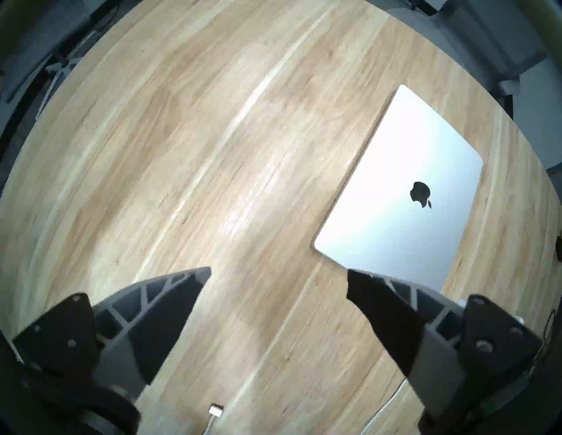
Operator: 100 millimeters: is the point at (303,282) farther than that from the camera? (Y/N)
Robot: Y
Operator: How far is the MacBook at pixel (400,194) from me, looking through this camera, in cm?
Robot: Around 29.9 centimeters.
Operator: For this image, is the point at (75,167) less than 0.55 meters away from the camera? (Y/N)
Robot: Y
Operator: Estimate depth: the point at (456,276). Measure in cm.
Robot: Approximately 32.3 centimeters.
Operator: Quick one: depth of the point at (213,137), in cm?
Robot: It's 28.5 centimeters away.
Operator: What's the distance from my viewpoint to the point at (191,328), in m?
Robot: 0.259 meters, roughly.
